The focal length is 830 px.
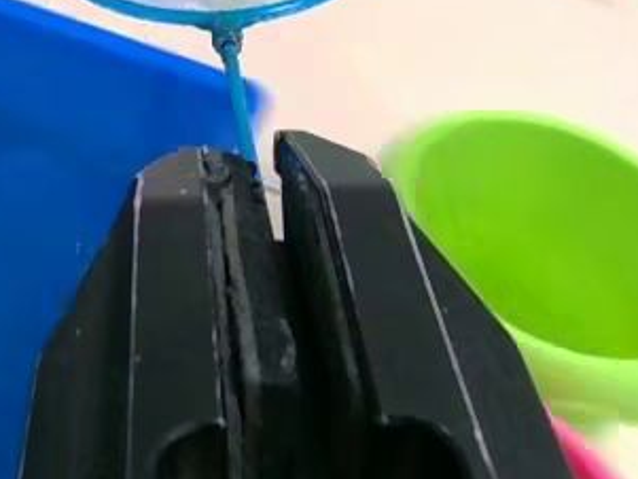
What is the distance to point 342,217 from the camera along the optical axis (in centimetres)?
7.2

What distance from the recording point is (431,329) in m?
0.067

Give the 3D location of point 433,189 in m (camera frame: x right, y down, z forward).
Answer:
(0.038, -0.018, 0.289)

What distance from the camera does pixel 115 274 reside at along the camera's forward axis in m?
0.068

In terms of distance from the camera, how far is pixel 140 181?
0.251ft

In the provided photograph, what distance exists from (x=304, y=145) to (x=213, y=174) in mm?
10

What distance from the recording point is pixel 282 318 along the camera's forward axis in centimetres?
7.0

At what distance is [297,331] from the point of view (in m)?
0.071

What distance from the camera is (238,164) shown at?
8.4 centimetres

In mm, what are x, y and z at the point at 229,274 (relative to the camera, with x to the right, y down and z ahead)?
(-8, 3, 71)

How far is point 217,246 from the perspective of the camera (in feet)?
0.234

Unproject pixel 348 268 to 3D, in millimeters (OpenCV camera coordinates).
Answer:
(2, 2, 68)

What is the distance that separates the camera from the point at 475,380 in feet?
0.212
